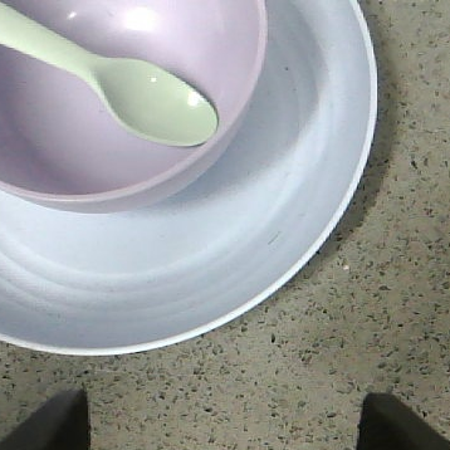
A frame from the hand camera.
If the mint-green spoon near (150, 101) were nudged toward the picture's centre line, which way would it travel, right or left?
=> Right
If someone looks at a mirrored copy of this photo, which side, right or left, should they search for the mint-green spoon near (150, 101)?
=> Right
